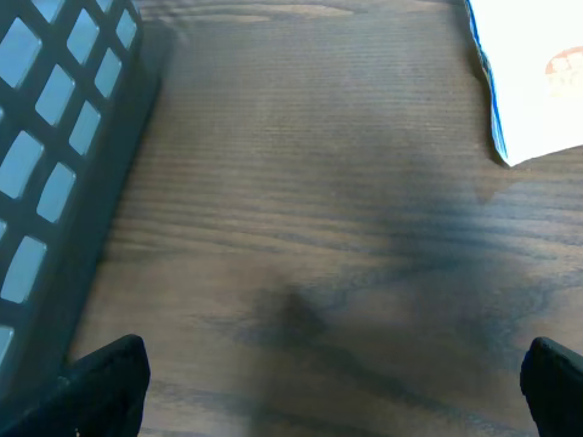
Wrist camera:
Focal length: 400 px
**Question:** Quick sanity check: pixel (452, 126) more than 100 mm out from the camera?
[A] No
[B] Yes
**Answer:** [B] Yes

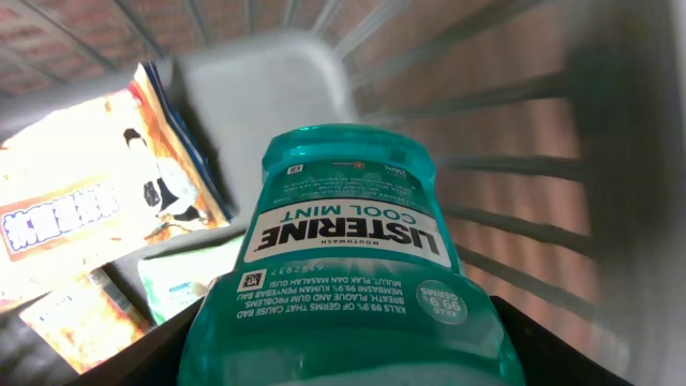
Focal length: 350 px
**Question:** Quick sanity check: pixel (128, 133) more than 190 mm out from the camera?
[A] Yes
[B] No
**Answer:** [A] Yes

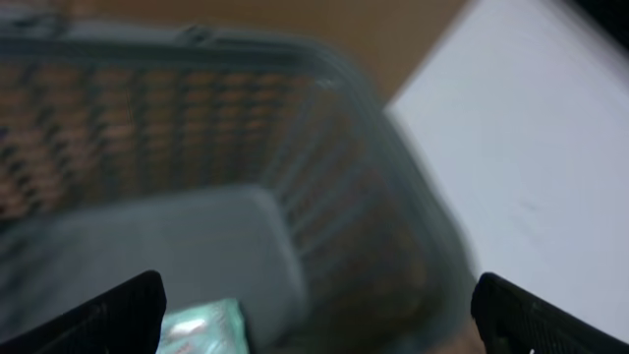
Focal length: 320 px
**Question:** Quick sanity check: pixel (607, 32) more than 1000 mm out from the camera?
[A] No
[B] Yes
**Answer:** [A] No

